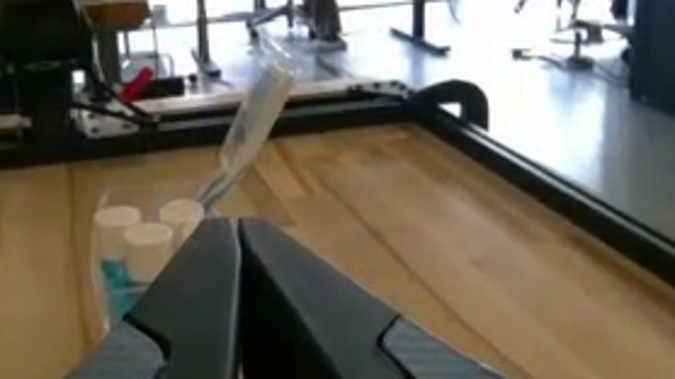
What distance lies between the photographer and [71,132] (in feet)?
2.339

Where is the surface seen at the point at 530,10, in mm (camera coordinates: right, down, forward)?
(1025, -981, 4532)

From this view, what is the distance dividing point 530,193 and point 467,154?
93 mm

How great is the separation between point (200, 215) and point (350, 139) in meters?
0.403

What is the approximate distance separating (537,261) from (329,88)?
376 millimetres

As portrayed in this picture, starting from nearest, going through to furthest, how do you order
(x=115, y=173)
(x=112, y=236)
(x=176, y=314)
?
(x=176, y=314), (x=112, y=236), (x=115, y=173)

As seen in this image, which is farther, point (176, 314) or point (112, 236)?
point (112, 236)

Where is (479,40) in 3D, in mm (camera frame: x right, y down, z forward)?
(725, -792, 4341)

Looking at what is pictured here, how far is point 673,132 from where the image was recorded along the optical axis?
3.227 meters

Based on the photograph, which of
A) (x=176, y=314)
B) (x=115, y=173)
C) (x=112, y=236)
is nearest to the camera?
(x=176, y=314)

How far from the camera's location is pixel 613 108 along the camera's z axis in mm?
3490

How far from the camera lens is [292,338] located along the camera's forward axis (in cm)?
8.0

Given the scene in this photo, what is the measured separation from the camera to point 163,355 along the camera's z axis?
0.221ft

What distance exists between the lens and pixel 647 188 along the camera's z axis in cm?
275.6

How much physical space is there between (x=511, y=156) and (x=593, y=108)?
2.956 m

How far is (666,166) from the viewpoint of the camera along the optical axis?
9.609 feet

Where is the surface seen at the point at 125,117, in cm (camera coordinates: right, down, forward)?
(-20.8, -7.0, 75.3)

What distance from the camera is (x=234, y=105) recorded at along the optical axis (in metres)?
0.821

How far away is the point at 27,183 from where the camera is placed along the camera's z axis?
65.8cm

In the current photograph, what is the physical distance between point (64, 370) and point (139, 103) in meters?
0.439

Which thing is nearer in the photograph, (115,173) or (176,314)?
(176,314)

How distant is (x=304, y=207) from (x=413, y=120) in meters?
0.229
